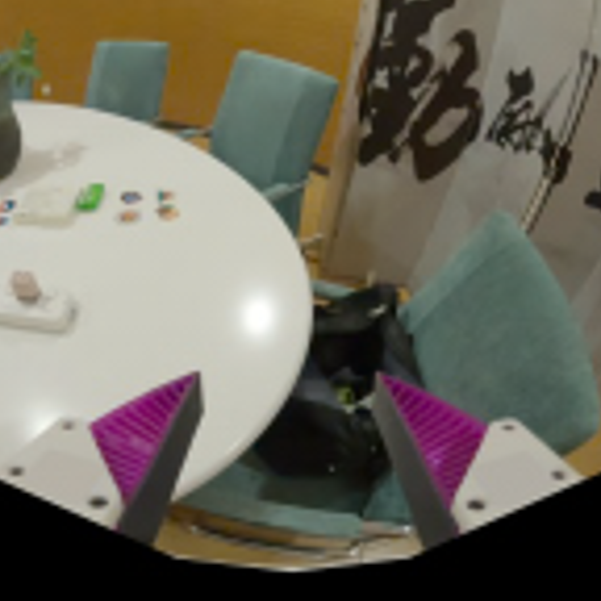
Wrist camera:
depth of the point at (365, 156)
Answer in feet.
4.2 feet
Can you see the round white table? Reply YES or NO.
YES
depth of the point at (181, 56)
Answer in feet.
7.3 feet
